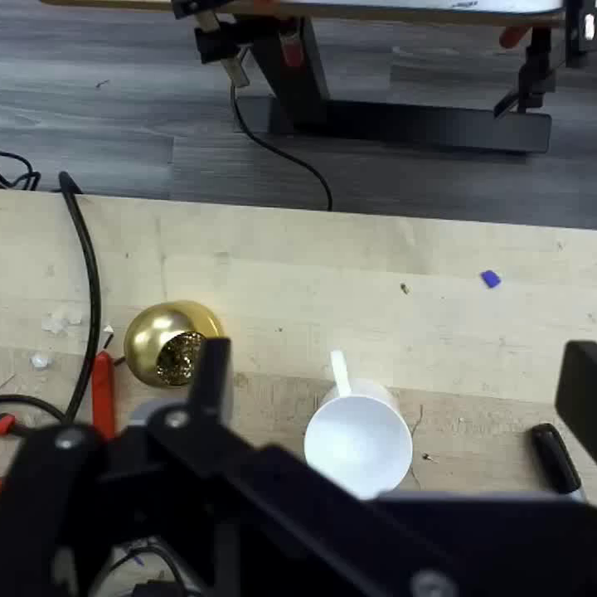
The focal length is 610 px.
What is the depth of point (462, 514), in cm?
9.4
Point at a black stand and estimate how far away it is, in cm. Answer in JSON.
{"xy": [300, 113], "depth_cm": 126.0}
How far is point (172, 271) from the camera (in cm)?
51.4
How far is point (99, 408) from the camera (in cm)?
51.6
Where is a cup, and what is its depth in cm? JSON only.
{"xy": [359, 440], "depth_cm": 41.8}
